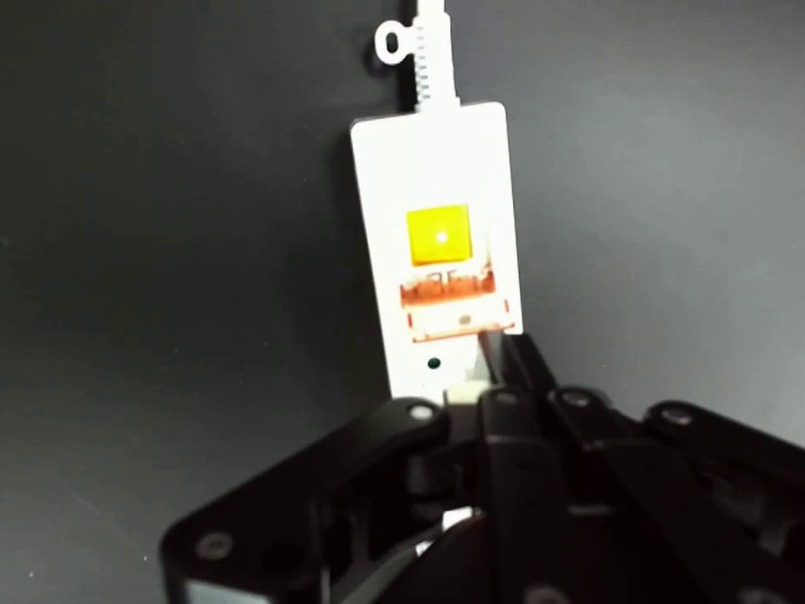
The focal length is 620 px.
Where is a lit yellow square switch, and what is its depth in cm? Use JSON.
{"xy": [439, 235], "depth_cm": 21.0}
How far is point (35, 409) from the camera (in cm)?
25.0
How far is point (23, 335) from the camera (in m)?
0.241
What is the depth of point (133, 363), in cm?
24.6
